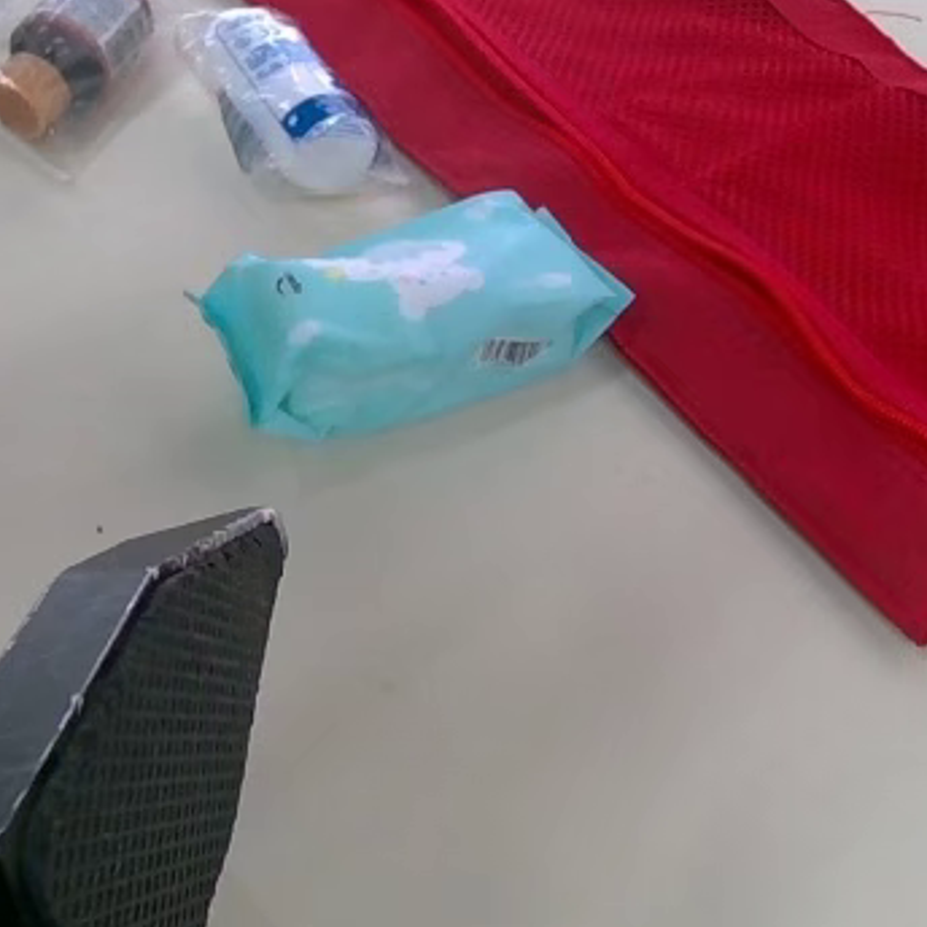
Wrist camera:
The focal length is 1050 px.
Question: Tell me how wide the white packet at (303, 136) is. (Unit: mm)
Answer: Approx. 37 mm.

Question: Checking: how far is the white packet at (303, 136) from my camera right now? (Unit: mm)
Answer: Approx. 290 mm.

